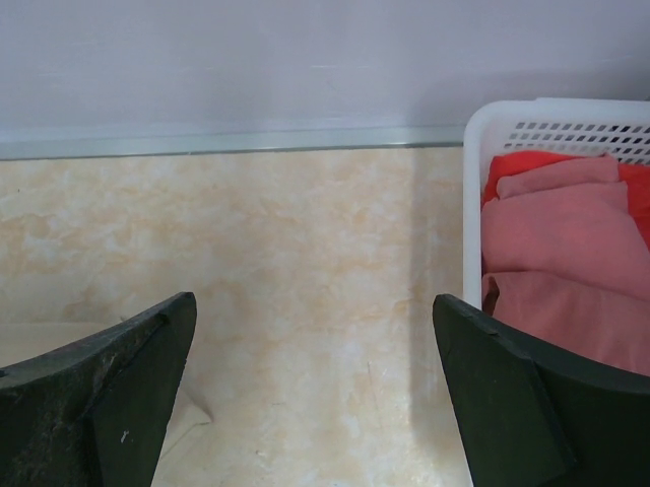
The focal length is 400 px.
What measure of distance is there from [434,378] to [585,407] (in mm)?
349

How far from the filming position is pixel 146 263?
42.7 cm

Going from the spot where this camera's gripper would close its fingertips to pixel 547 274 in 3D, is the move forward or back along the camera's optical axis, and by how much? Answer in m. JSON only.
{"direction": "forward", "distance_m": 0.173}

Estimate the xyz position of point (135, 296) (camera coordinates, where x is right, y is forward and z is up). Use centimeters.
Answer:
(-20.1, 41.9, -5.3)

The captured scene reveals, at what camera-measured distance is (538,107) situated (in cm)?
34.4

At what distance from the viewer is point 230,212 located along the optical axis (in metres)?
0.438

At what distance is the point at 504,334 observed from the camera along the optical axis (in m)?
0.105

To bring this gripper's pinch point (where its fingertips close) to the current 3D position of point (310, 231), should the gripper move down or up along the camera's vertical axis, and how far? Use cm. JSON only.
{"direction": "up", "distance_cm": 3.6}

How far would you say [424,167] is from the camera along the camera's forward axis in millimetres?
443

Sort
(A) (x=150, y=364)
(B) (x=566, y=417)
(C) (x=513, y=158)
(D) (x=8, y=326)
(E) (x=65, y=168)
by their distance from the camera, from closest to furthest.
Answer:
(B) (x=566, y=417) < (A) (x=150, y=364) < (C) (x=513, y=158) < (D) (x=8, y=326) < (E) (x=65, y=168)

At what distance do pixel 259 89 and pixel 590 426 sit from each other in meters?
0.404

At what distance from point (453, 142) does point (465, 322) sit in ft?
1.230

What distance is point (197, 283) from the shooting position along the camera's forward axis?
0.421 meters

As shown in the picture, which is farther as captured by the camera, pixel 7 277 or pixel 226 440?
pixel 7 277

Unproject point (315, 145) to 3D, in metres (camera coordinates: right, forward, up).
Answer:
(-0.011, 0.456, 0.116)

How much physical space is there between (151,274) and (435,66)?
354mm

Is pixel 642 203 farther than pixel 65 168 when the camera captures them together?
No

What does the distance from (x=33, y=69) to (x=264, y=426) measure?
40.5 centimetres

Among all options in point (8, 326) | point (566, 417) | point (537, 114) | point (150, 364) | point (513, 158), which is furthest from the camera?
point (8, 326)

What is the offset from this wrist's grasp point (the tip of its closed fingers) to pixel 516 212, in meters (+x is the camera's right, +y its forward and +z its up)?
(0.165, 0.184, 0.049)

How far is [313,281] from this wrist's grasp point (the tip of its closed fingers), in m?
0.270

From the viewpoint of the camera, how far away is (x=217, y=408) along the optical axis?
39.3 centimetres

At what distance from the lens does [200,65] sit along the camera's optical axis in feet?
1.202

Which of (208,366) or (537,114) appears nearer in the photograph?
(537,114)

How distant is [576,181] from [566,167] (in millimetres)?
15

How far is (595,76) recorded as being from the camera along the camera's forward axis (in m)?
0.384

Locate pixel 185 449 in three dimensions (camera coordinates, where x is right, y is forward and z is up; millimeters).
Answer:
(-136, 386, -199)
